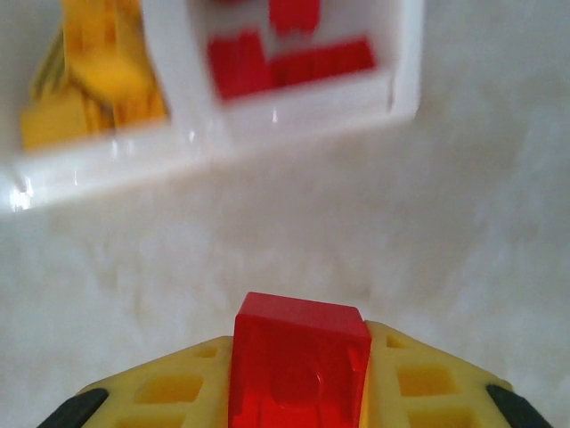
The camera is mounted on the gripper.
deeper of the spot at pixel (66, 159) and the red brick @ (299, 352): the spot at pixel (66, 159)
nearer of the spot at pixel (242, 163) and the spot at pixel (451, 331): the spot at pixel (451, 331)
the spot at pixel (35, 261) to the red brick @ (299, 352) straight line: 22 cm
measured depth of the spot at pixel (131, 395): 6 cm
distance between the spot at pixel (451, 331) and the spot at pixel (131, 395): 18 cm
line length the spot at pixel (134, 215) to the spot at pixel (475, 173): 22 cm
